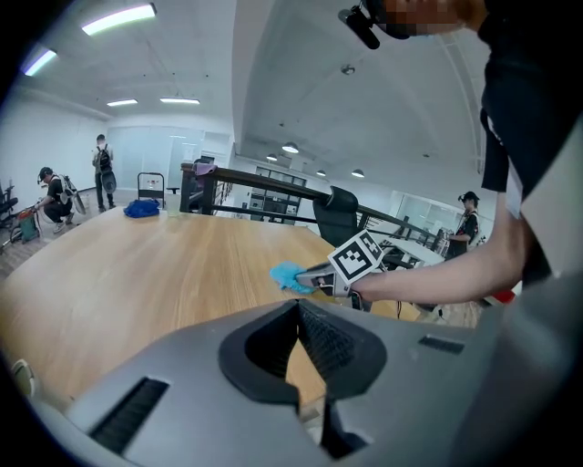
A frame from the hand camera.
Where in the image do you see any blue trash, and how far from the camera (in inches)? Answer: (286, 275), 13.5 inches
